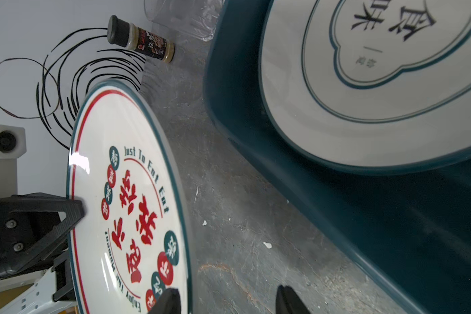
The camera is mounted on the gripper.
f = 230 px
<question>To centre the plate located at <407, 61> in the frame, would a left or right pan of the camera help?</question>
<answer>right</answer>
<question>Would the test x < width / 2 evaluate to true for the plate located at <407, 61>?</question>
<answer>no</answer>
<question>To move the plastic bin located at <450, 233> toward the middle of the image, do I slide it right or left?</question>
<answer>left</answer>
